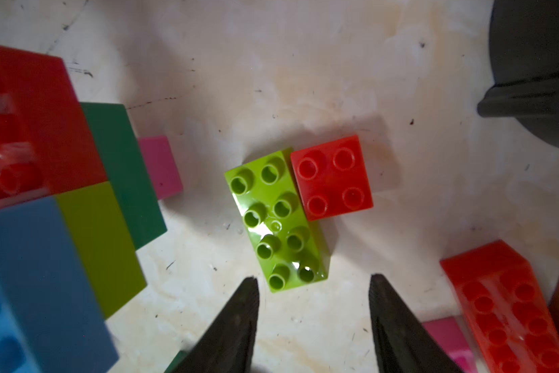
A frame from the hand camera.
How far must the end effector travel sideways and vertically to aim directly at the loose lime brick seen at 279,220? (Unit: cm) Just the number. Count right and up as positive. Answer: (-1.5, +1.8)
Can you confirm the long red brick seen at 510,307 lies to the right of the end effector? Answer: yes
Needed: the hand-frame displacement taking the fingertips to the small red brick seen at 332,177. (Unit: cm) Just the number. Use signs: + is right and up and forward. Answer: (+0.9, +3.9, +2.6)
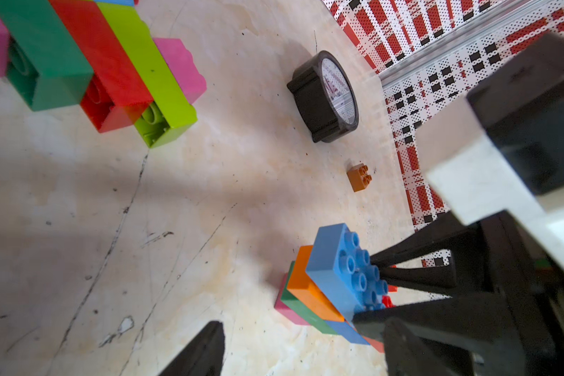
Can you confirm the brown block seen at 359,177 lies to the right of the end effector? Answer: yes
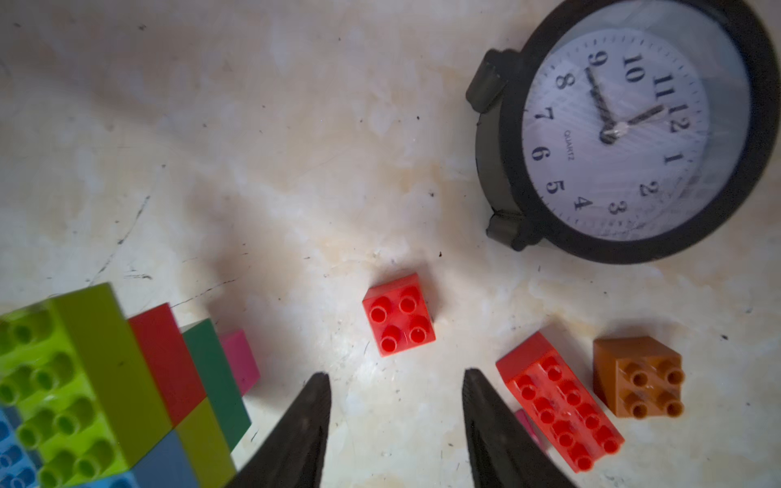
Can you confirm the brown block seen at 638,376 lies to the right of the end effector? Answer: yes
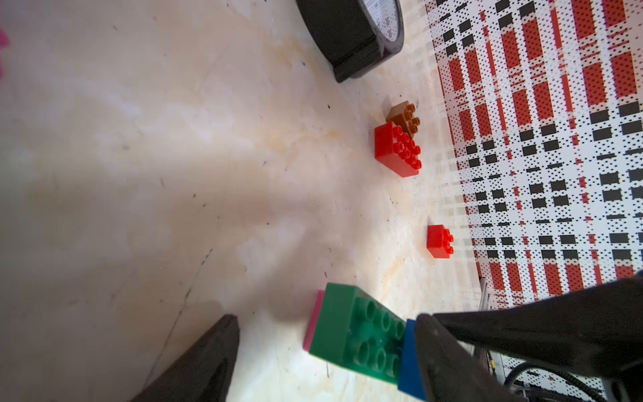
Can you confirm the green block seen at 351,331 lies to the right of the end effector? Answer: yes
